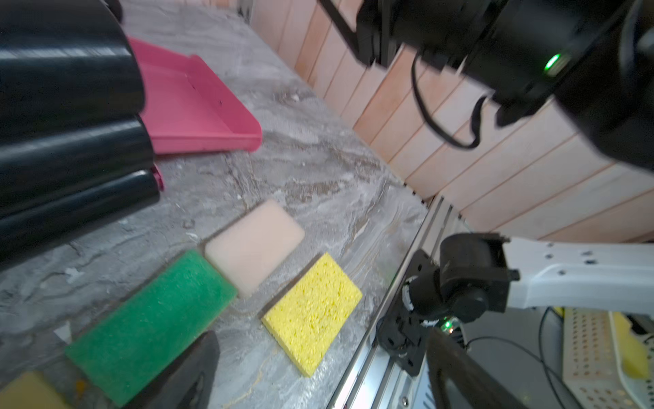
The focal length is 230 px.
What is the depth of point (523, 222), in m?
0.51
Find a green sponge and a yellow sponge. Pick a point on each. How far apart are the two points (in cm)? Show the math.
Green sponge: at (123, 352), depth ≈ 18.6 cm
Yellow sponge: at (305, 320), depth ≈ 26.7 cm
Difference across the image ≈ 14.3 cm
Depth difference = 26.7 - 18.6 = 8.1 cm
Total distance = sqrt(difference across the image^2 + depth difference^2) = sqrt(14.3^2 + 8.1^2) = 16.4 cm
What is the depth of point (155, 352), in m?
0.20
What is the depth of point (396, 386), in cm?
29.0
